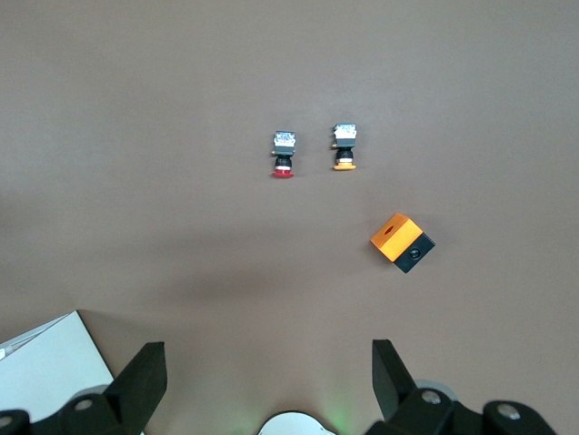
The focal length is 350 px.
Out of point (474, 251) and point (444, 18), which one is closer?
point (444, 18)

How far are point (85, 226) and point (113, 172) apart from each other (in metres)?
0.117

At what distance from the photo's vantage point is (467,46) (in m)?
0.604

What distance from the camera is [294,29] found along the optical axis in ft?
1.978

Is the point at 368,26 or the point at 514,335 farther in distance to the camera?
the point at 514,335

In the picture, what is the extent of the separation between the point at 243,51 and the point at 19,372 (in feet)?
2.021

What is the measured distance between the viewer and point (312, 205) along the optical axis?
0.653 m

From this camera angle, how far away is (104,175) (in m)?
0.648

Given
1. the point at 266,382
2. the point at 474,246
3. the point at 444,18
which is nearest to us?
the point at 444,18

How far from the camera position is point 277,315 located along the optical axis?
0.687 meters

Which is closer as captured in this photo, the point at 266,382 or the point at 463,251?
the point at 463,251

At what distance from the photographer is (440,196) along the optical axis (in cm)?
64.7

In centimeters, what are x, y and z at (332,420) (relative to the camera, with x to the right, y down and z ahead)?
(8.9, 42.1, 72.2)

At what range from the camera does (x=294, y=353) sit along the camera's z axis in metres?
0.699

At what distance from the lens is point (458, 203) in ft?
2.128

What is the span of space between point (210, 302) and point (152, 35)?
0.493 meters

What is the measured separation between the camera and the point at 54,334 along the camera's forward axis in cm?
60.7

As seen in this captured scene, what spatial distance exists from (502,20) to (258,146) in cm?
47.2

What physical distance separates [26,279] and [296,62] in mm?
656

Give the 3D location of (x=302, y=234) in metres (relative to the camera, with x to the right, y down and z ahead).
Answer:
(0.024, 0.031, 0.661)

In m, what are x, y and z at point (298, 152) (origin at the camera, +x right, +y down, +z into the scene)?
(0.016, -0.118, 0.638)

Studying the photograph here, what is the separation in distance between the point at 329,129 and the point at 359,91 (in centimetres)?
8.4

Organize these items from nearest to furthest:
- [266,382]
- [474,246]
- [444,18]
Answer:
[444,18]
[474,246]
[266,382]
